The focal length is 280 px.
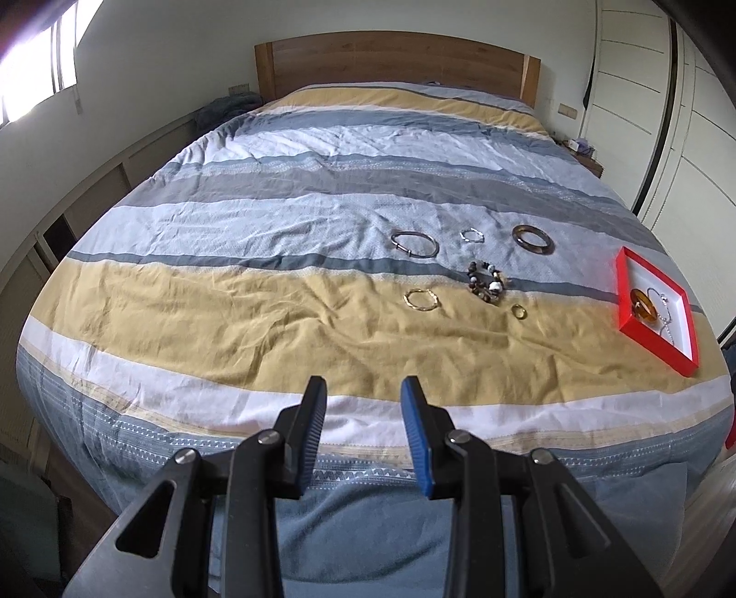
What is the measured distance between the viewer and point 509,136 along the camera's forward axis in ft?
3.06

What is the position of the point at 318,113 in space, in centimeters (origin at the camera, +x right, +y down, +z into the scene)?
(-20.7, -87.5, 103.0)

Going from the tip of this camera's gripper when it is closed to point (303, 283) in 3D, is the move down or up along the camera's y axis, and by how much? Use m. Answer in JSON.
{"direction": "up", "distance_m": 0.068}

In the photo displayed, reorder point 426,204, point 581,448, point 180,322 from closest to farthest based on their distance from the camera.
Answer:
point 581,448 → point 180,322 → point 426,204

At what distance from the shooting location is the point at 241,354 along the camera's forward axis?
0.28 m

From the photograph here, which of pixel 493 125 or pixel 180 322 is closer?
pixel 180 322

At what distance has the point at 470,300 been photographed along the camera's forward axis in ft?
1.08

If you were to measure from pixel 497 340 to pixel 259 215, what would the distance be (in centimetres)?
42.4

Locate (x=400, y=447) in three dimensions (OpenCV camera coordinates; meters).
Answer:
(0.029, 0.113, 0.212)

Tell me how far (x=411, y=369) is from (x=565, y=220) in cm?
49.0

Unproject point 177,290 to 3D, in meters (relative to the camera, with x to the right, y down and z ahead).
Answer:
(-0.263, -0.027, 0.336)

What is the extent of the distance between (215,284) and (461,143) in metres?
0.83

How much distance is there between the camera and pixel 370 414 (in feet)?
0.79

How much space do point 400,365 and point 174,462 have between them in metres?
0.23

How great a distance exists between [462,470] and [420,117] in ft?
4.19

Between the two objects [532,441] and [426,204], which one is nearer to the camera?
[532,441]

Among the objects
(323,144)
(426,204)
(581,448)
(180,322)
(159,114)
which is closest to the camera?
(581,448)

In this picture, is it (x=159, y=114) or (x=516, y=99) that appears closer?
(x=159, y=114)

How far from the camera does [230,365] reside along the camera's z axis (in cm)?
27.4

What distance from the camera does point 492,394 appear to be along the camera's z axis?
249 mm

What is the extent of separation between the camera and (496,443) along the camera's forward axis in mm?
203

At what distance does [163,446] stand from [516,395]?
351 millimetres

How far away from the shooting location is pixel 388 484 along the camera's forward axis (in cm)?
17.8

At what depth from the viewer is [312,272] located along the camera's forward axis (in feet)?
1.18

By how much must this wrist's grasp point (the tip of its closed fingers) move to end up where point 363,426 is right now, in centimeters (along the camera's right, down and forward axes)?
(-0.1, 6.6, 10.0)

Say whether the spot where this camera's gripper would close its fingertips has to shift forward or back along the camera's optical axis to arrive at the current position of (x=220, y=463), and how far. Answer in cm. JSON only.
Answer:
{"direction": "back", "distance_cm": 6.3}

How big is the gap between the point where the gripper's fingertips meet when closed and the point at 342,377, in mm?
138
